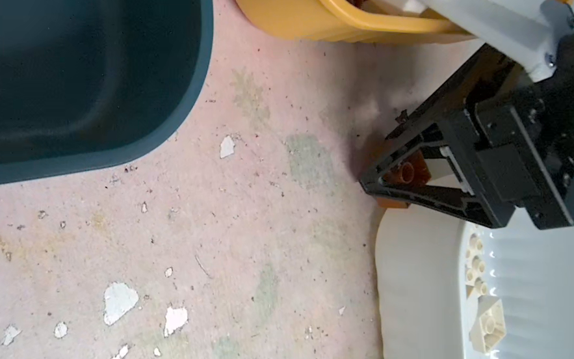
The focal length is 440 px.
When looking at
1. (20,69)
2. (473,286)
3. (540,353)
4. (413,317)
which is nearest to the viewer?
(20,69)

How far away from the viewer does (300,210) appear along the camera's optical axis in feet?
0.948

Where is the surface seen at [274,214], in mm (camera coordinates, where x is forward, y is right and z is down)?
(274, -10, 21)

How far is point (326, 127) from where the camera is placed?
303 millimetres

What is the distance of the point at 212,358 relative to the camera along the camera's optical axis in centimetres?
24.5

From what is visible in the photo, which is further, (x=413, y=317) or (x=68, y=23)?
(x=413, y=317)

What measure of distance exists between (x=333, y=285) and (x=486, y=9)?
0.167 m

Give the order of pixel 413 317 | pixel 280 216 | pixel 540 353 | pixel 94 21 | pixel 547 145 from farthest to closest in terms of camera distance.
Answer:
pixel 540 353 > pixel 413 317 > pixel 280 216 > pixel 547 145 > pixel 94 21

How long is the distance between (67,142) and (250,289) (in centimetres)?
13.7

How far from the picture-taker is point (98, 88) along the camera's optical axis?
0.631ft

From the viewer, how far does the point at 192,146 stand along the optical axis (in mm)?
234

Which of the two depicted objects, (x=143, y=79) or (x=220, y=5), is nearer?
(x=143, y=79)

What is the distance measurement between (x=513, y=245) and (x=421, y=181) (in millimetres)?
161

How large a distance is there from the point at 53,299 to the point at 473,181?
20.6 centimetres

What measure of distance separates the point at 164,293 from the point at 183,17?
0.427 feet

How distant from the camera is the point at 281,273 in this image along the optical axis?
27.9 centimetres

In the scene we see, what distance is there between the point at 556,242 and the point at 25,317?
1.258 ft

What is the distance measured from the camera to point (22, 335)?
17.1 centimetres

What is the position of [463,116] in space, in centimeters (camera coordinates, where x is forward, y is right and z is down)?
(23.3, 7.4, -2.6)

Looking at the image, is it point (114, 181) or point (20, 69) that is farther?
point (114, 181)

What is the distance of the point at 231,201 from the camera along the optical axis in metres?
0.252

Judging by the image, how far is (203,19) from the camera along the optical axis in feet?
0.529

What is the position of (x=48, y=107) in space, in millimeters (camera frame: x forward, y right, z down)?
(177, -106, -31)
